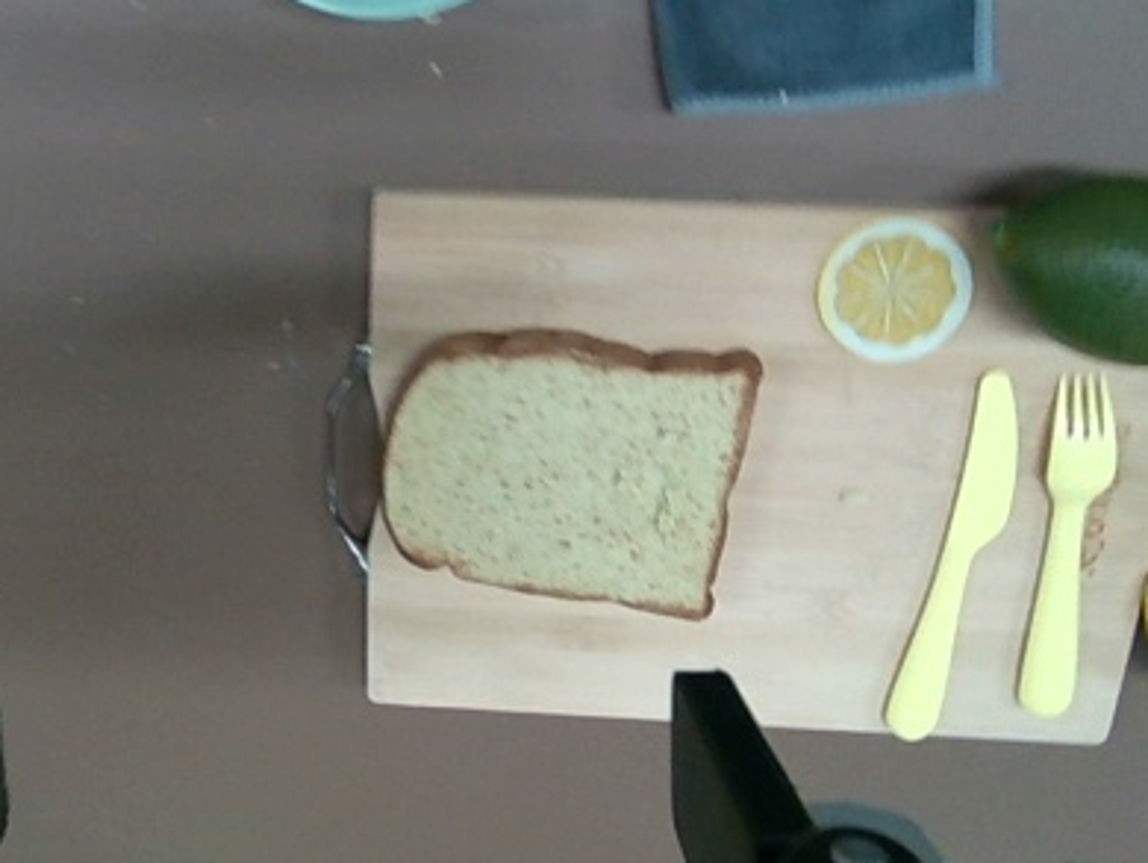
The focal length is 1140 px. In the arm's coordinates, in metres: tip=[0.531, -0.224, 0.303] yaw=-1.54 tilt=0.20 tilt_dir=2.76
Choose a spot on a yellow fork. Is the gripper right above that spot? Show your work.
Yellow fork: pixel (1078, 469)
Going straight down, the gripper lands at: (441, 203)
Error right in the image: about 0.255 m
Error up in the image: about -0.104 m
Image right, in the arm's axes = (cos(yaw), sin(yaw)) = (cos(-1.54), sin(-1.54)) = (0.031, -1.000)
Image up, in the arm's axes = (-sin(yaw), cos(yaw)) = (1.000, 0.031)
Move = error right * image right + error up * image up = 0.255 * (0.031, -1.000) + (-0.104) * (1.000, 0.031) = (-0.096, -0.258) m
New position = tip + move = (0.531, -0.224) + (-0.096, -0.258) = (0.435, -0.482) m
Length of the move = sqrt((-0.096)^2 + (-0.258)^2) = 0.275 m
Lined up (within 0.02 m)? 0.275 >= 0.02, so no
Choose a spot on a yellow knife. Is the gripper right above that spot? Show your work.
Yellow knife: pixel (987, 478)
Going straight down, the gripper lands at: (441, 203)
Error right in the image: about 0.223 m
Error up in the image: about -0.112 m
Image right, in the arm's axes = (cos(yaw), sin(yaw)) = (cos(-1.54), sin(-1.54)) = (0.031, -1.000)
Image up, in the arm's axes = (-sin(yaw), cos(yaw)) = (1.000, 0.031)
Move = error right * image right + error up * image up = 0.223 * (0.031, -1.000) + (-0.112) * (1.000, 0.031) = (-0.105, -0.226) m
New position = tip + move = (0.531, -0.224) + (-0.105, -0.226) = (0.426, -0.450) m
Length of the move = sqrt((-0.105)^2 + (-0.226)^2) = 0.249 m
Lined up (within 0.02 m)? 0.249 >= 0.02, so no
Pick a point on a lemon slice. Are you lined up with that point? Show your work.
Lemon slice: pixel (896, 284)
Going straight down, the gripper lands at: (441, 203)
Error right in the image: about 0.176 m
Error up in the image: about -0.028 m
Image right, in the arm's axes = (cos(yaw), sin(yaw)) = (cos(-1.54), sin(-1.54)) = (0.031, -1.000)
Image up, in the arm's axes = (-sin(yaw), cos(yaw)) = (1.000, 0.031)
Move = error right * image right + error up * image up = 0.176 * (0.031, -1.000) + (-0.028) * (1.000, 0.031) = (-0.023, -0.177) m
New position = tip + move = (0.531, -0.224) + (-0.023, -0.177) = (0.508, -0.401) m
Length of the move = sqrt((-0.023)^2 + (-0.177)^2) = 0.178 m
Lined up (within 0.02 m)? 0.178 >= 0.02, so no
